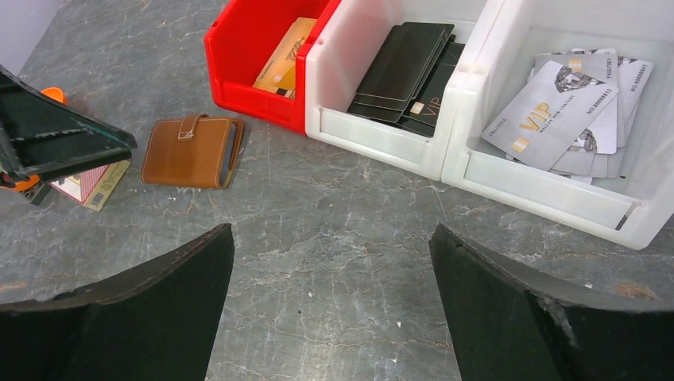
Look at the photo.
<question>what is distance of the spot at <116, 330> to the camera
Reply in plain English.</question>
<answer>I'd estimate 69 mm.</answer>
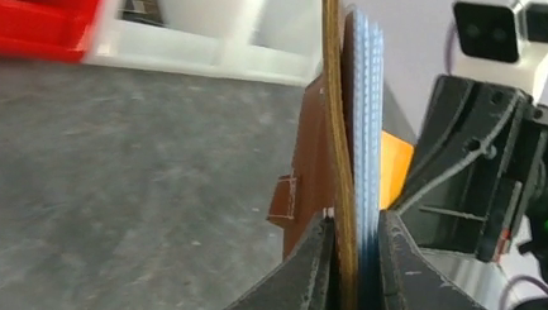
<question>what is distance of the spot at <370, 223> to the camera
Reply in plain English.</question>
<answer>I'd estimate 115 mm.</answer>
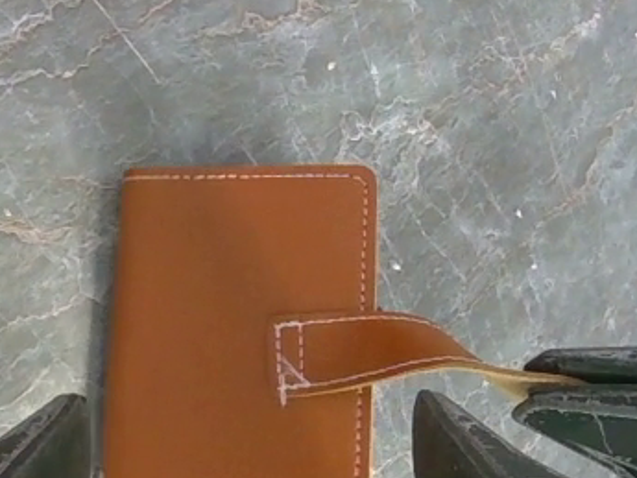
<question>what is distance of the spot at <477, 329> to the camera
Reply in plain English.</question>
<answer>I'd estimate 324 mm.</answer>
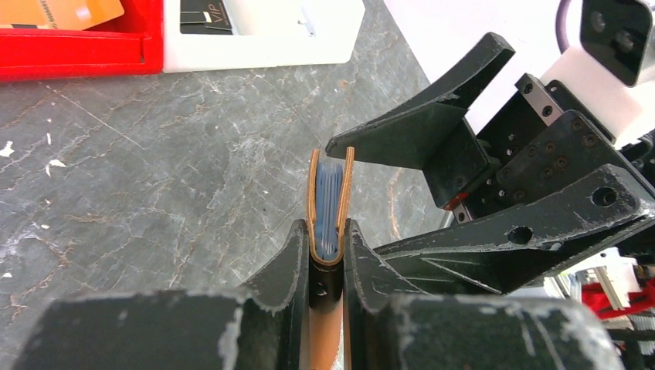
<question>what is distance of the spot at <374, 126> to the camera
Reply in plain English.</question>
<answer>I'd estimate 211 mm.</answer>
